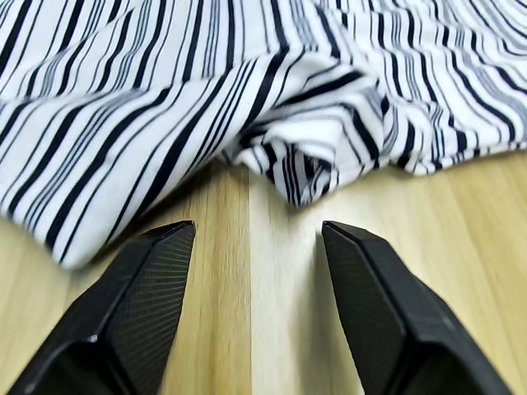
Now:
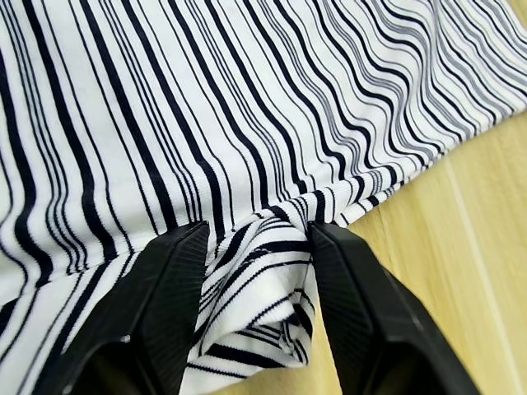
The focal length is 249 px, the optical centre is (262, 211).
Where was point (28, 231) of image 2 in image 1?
moved
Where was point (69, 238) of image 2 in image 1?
moved
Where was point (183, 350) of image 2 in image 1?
on the gripper
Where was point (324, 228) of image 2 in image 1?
on the gripper
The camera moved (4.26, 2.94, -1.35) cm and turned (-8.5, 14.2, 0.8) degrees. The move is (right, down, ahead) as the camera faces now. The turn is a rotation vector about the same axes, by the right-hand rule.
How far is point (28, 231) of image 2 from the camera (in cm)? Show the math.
In image 1: it moved, so can't triangulate
Estimated depth ≈ 9.0 cm
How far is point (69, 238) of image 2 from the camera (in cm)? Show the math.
In image 1: it moved, so can't triangulate
Estimated depth ≈ 9.4 cm
